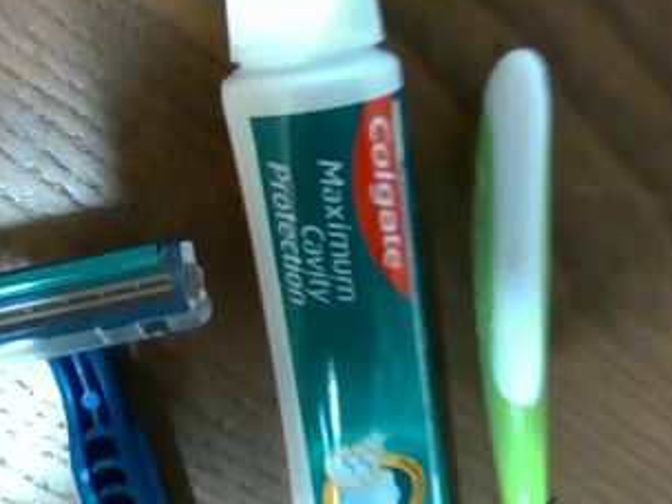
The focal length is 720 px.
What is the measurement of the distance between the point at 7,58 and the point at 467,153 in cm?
6.7

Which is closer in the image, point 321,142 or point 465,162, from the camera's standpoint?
point 321,142

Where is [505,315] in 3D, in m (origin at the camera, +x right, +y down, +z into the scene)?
(0.025, 0.010, 0.108)

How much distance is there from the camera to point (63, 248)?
0.105 metres

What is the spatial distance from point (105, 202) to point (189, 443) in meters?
0.042

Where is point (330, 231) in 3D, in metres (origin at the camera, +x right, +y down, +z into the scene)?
(-0.001, -0.002, 0.088)

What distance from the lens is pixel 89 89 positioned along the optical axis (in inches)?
4.00

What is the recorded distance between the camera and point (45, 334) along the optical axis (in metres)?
0.089

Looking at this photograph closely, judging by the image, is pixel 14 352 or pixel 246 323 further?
pixel 246 323

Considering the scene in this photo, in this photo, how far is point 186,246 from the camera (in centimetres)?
9.4

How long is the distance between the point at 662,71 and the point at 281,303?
69 millimetres

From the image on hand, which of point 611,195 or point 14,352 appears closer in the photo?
point 14,352

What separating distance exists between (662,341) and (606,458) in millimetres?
24

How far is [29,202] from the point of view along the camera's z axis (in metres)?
0.103

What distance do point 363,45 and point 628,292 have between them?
6.5 cm

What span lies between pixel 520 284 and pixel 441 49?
3.6 centimetres

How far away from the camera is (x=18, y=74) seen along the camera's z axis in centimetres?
9.9

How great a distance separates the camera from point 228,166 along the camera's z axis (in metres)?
0.106

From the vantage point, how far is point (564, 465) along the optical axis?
0.426ft

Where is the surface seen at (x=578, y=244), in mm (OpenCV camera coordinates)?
(39, -1, 118)

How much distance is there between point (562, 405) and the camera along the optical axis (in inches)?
4.98
